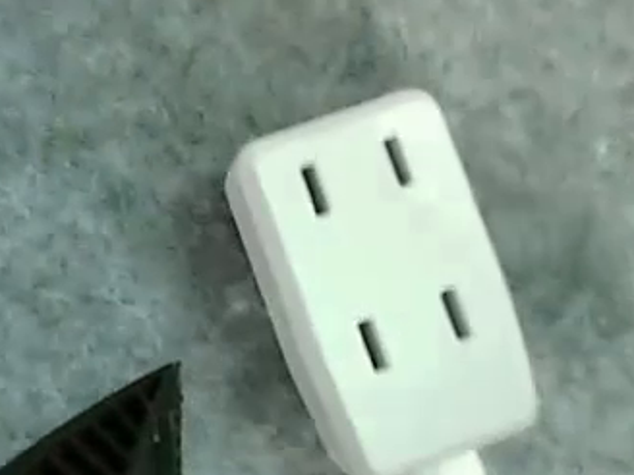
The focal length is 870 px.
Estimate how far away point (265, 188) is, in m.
0.106
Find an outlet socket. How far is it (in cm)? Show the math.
Location: (375, 275)
Endpoints: (282, 353), (501, 271)
Size in the image = sqrt((501 - 282)^2 + (353 - 271)^2) = 234 px
Physical size: about 2.9 cm
Distance from the camera = focal length * physical size / size in the image = 870 * 2.9 / 234 = 10.8 cm
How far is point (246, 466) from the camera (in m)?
0.120
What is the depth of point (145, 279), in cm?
12.4
